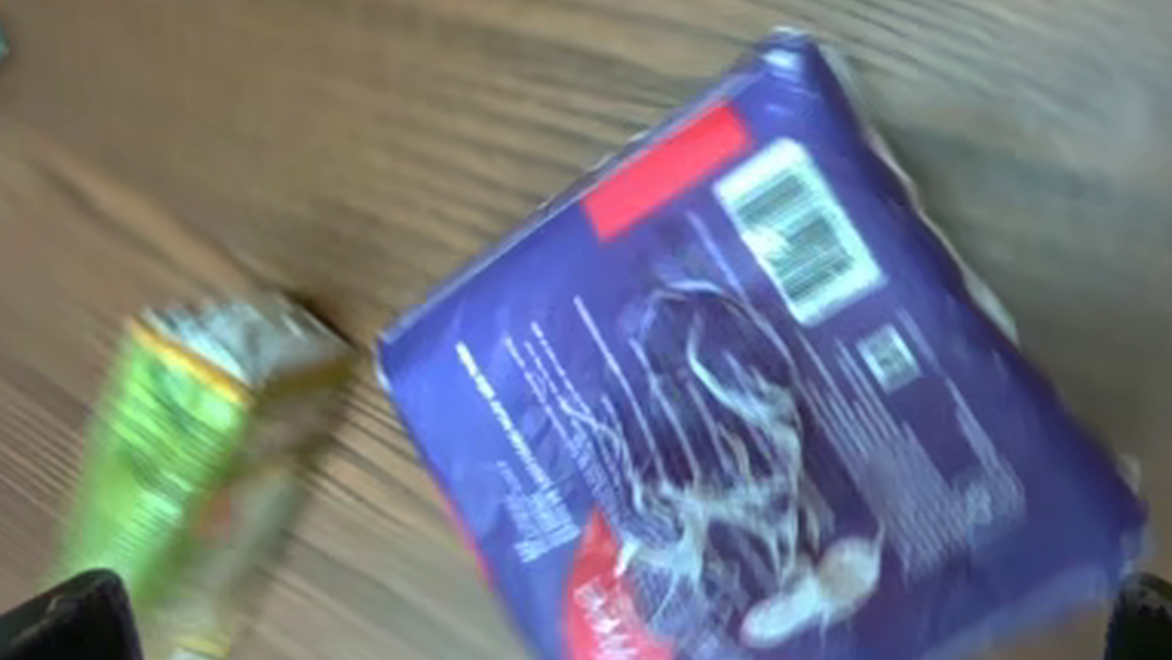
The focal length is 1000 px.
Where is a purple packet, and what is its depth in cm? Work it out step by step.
Location: (783, 486)
Edge pixels: (514, 614), (978, 287)
Apparent span = sqrt((978 - 514)**2 + (614 - 287)**2) = 568 px
True span ~ 11.8 cm
Distance from the camera = focal length * true span / apparent span = 1000 * 11.8 / 568 = 20.8 cm
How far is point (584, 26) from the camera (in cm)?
26.6
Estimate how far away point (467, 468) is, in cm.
21.6
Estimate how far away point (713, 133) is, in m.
0.20
